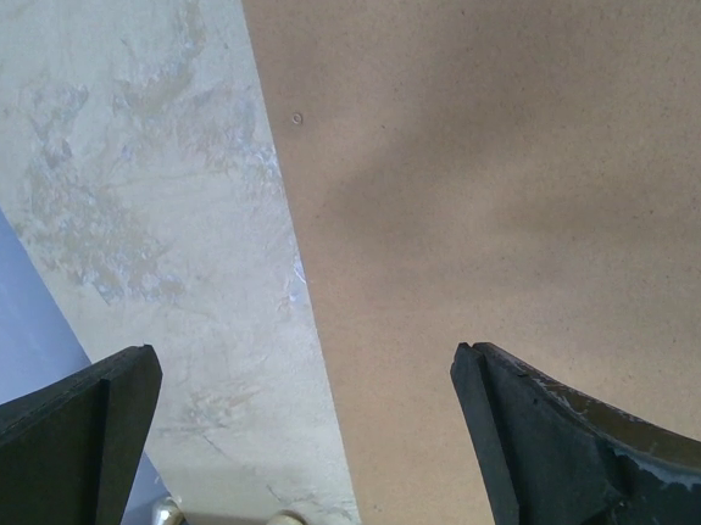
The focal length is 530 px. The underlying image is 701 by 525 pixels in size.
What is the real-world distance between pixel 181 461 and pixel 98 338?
9.8 cm

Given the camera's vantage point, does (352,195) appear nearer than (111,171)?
Yes

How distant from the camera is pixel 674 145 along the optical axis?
14.9 centimetres

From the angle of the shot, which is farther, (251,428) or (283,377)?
(251,428)

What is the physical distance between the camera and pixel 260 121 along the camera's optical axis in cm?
21.0

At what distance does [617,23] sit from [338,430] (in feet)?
0.684

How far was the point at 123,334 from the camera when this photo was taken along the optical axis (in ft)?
1.028

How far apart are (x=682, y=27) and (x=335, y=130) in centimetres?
10.8

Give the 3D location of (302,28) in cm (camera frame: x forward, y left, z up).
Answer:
(18.1, 1.7, 8.1)

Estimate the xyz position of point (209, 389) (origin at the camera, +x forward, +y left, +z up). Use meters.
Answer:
(0.298, 0.081, -0.073)

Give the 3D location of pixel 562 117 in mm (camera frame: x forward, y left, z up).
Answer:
(159, -64, 44)

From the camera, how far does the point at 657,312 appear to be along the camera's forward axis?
0.170m

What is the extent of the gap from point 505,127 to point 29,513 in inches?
6.16

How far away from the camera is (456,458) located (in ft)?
0.765

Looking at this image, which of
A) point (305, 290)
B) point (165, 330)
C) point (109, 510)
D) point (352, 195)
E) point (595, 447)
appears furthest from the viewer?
point (165, 330)

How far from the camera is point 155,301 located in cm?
28.6

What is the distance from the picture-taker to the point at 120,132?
0.808 feet

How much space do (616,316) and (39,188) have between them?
11.66 inches

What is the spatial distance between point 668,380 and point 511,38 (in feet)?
0.407

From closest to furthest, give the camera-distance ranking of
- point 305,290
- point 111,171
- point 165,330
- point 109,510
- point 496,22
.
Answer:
1. point 109,510
2. point 496,22
3. point 305,290
4. point 111,171
5. point 165,330

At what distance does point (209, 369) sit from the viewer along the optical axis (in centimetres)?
29.0

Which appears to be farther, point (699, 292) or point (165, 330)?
point (165, 330)

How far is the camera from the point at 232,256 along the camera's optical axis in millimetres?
248
